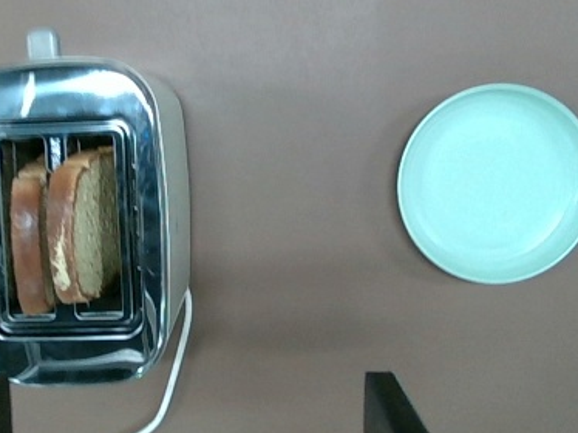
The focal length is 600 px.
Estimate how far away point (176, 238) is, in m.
0.50
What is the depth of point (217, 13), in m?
0.61
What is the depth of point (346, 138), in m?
0.62
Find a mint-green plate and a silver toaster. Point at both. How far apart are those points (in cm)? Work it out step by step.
Mint-green plate: pixel (499, 184), depth: about 60.8 cm
Silver toaster: pixel (163, 150), depth: about 45.7 cm
Gap across the image: about 32.8 cm
Depth gap = 60.8 - 45.7 = 15.1 cm
Distance = sqrt(gap across the image^2 + depth gap^2) = sqrt(32.8^2 + 15.1^2) = 36.1 cm
